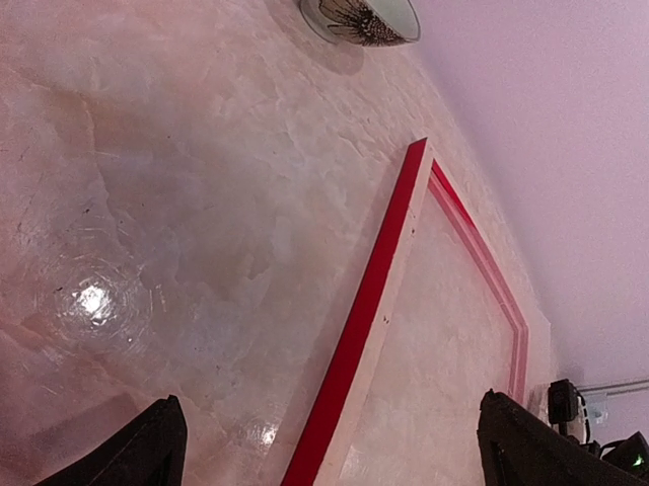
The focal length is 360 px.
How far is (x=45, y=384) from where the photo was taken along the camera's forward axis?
0.091 metres

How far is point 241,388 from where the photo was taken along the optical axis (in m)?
0.149

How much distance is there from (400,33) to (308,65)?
72 mm

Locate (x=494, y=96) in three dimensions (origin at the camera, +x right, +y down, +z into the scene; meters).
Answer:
(0.240, -0.210, 0.442)

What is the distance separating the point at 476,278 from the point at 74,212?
373mm

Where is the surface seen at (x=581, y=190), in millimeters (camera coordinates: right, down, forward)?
(410, -85, 468)

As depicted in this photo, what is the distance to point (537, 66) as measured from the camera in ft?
1.261

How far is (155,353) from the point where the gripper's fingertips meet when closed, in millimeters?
75

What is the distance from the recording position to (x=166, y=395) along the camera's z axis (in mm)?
124

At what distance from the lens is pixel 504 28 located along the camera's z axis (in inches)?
14.63

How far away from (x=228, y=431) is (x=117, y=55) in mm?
182

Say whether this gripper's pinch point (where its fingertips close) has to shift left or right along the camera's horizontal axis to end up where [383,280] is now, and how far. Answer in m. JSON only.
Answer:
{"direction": "right", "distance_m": 0.035}

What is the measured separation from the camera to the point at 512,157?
490mm

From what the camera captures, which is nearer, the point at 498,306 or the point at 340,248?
the point at 340,248

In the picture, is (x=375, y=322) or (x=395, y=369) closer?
(x=375, y=322)

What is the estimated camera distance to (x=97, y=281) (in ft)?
0.379

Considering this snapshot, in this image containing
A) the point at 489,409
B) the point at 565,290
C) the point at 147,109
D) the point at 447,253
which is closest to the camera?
the point at 489,409

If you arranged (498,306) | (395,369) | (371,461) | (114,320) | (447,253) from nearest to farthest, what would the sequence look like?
(114,320) → (371,461) → (395,369) → (447,253) → (498,306)

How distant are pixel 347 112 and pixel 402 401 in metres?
0.216

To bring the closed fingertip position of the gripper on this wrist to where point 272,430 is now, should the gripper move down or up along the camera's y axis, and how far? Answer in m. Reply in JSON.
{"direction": "down", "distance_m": 0.038}

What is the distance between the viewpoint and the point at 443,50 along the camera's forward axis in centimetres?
42.8

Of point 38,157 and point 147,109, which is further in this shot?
point 147,109

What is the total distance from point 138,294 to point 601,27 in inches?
21.88

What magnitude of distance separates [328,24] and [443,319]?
260 mm

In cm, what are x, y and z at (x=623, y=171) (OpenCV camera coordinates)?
(46.1, -11.2, 41.3)

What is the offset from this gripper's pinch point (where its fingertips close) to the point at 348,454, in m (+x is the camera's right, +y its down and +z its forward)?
(0.012, 0.071, 0.089)

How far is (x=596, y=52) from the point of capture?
0.330 m
